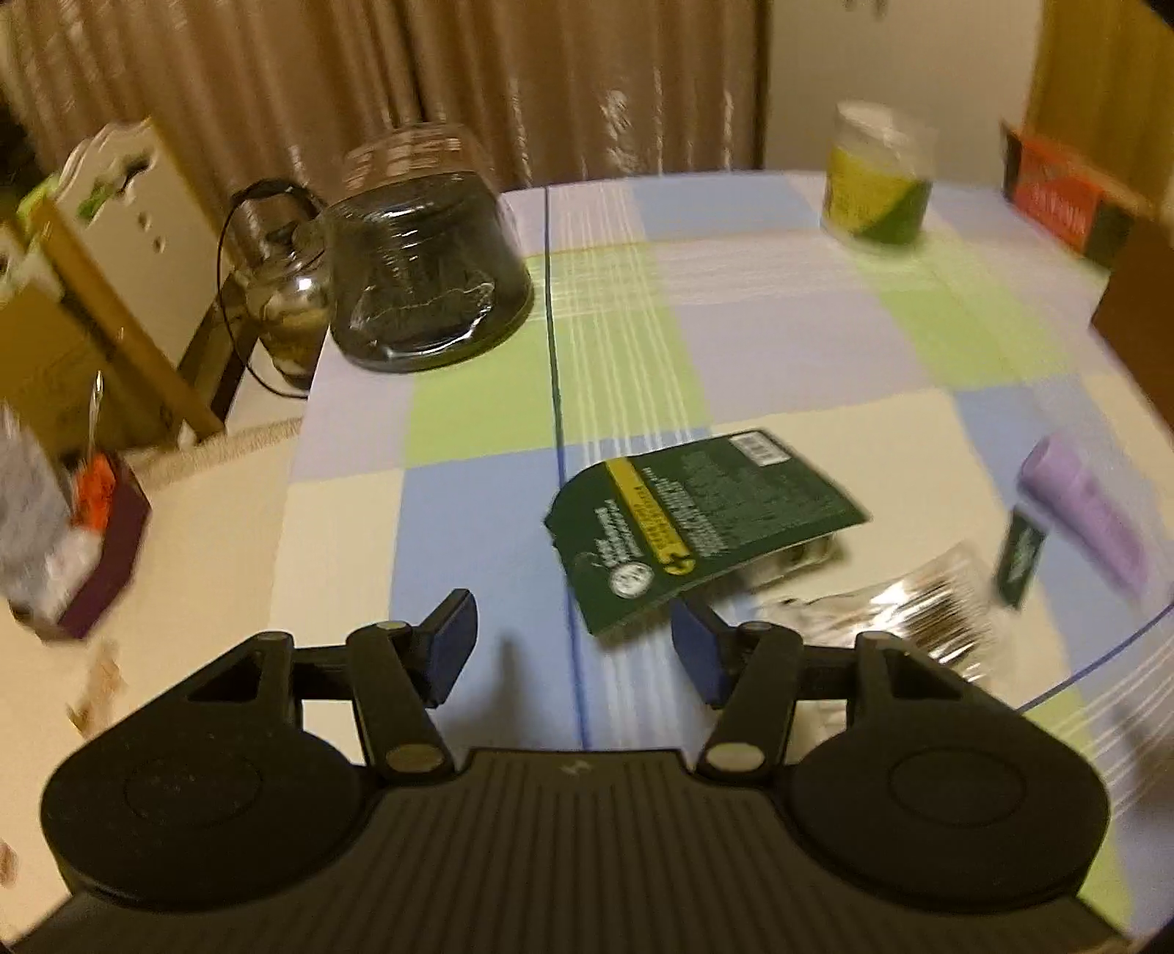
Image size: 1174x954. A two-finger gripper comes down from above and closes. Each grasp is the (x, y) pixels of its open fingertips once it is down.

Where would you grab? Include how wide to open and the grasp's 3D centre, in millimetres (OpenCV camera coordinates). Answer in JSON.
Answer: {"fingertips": [[649, 445], [743, 622]], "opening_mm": 89, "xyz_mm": [47, 23, 214]}

